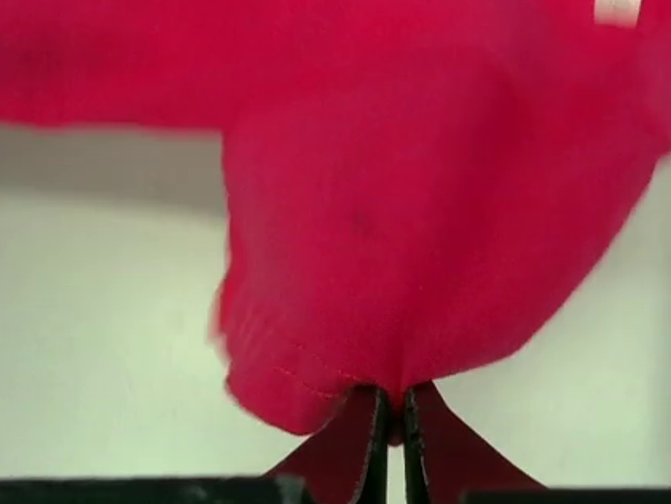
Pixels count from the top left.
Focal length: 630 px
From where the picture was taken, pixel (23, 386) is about 48 cm away.
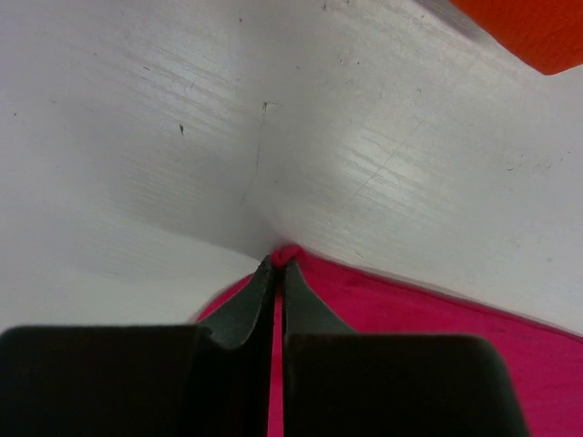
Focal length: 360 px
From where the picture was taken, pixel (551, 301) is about 17 cm away.
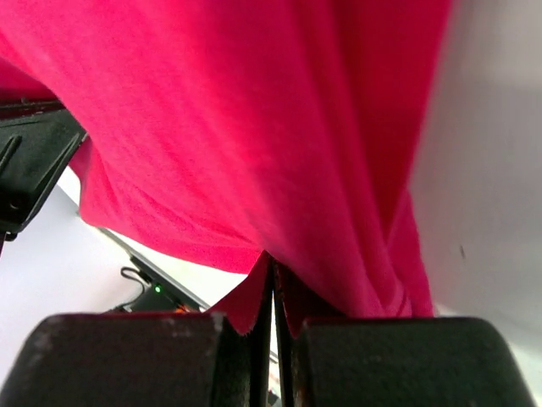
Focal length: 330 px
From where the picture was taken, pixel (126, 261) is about 64 cm away.
